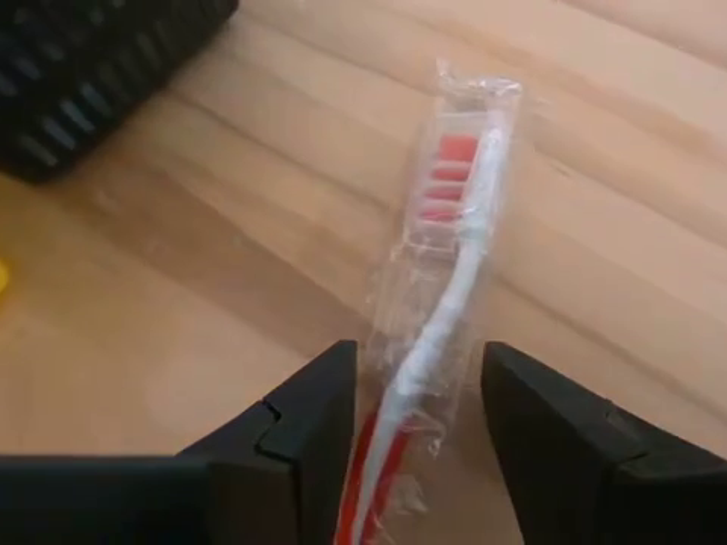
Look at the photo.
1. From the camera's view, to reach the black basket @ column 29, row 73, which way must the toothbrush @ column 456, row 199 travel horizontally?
left
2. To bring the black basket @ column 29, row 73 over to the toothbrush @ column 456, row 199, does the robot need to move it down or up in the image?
down
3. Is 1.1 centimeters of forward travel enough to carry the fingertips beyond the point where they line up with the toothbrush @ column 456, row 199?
no
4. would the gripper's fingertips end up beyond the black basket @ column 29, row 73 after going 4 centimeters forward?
yes
